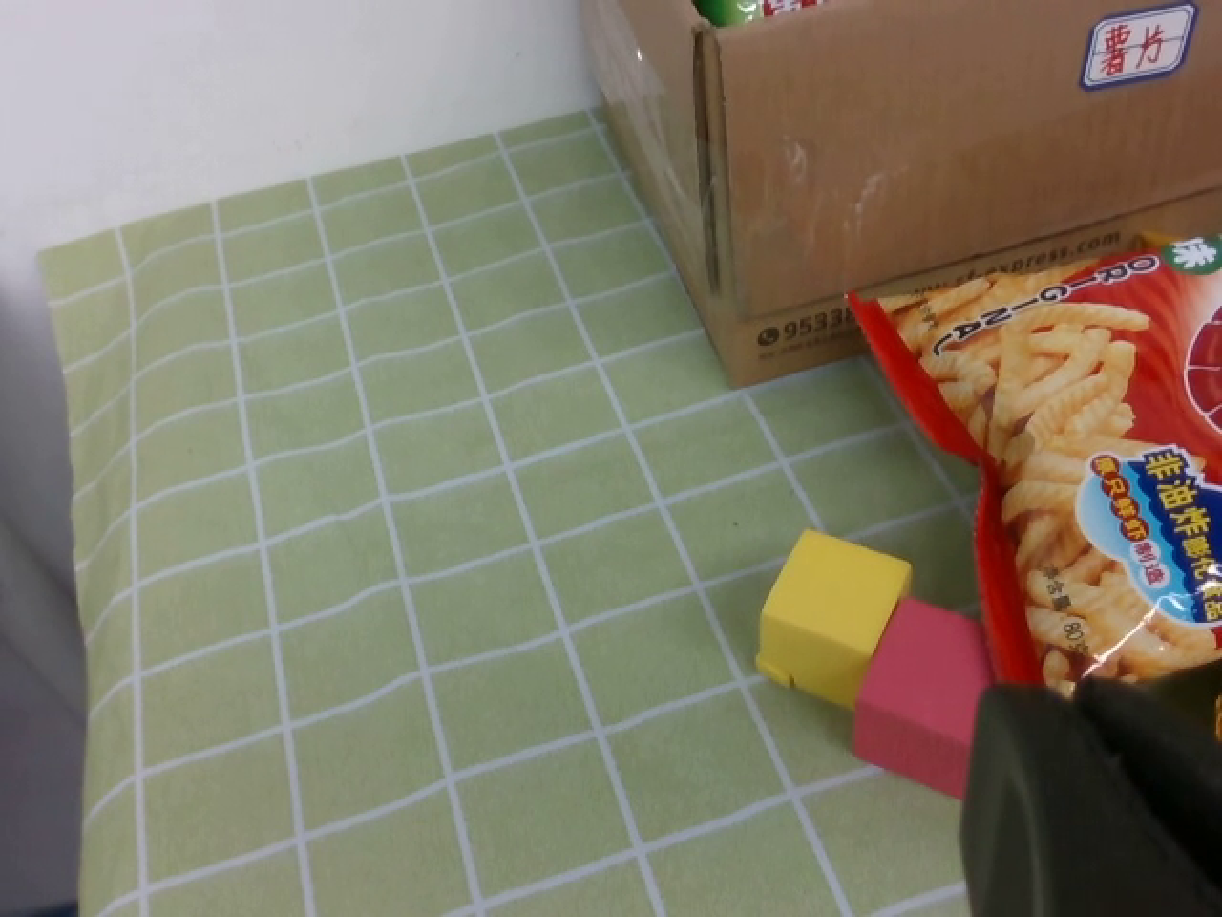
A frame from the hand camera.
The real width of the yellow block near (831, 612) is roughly 3.5 cm.
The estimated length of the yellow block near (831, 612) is 4.9 cm.
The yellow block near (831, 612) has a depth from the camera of 34.4 cm.
